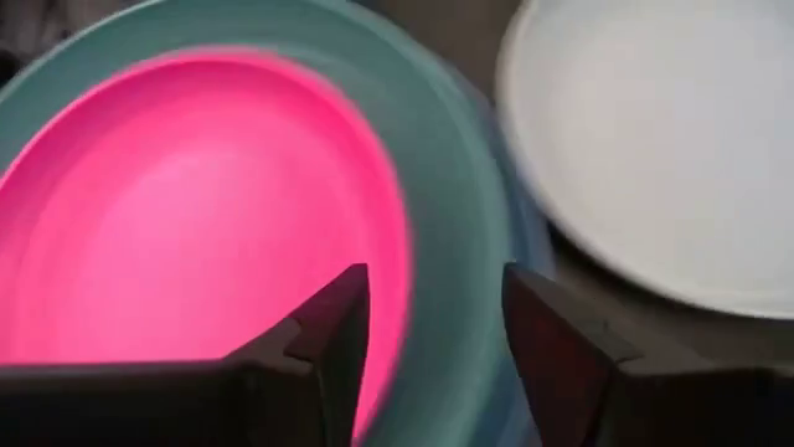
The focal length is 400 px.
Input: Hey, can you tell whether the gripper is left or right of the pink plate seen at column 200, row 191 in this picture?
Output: right
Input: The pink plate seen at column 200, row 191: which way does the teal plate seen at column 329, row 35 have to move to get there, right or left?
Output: left
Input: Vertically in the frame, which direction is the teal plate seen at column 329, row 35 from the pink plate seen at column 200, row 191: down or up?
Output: up
